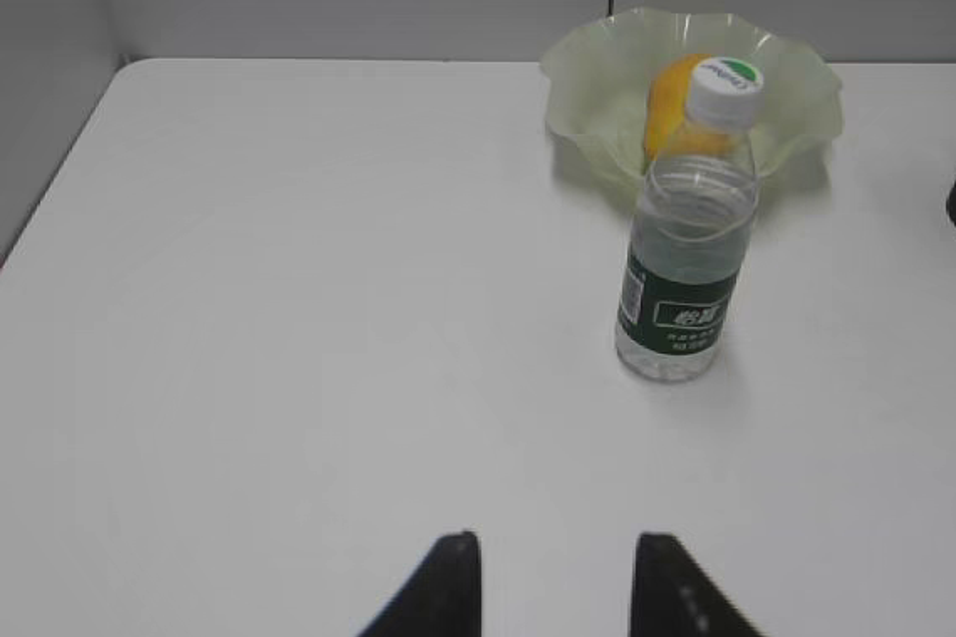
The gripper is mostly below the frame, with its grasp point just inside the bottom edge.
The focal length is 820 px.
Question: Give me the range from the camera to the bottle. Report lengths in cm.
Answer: 37.9 cm.

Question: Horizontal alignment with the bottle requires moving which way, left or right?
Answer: Right.

